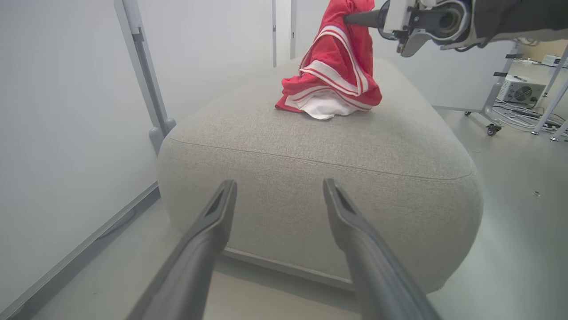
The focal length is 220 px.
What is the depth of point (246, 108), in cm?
42.1
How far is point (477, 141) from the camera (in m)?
1.11
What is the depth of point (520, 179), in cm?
82.8
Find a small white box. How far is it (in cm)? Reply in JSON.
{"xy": [521, 90], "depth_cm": 130.1}
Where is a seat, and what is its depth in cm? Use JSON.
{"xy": [310, 146], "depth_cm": 32.6}
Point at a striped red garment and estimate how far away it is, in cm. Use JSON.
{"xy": [333, 75], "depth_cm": 34.5}
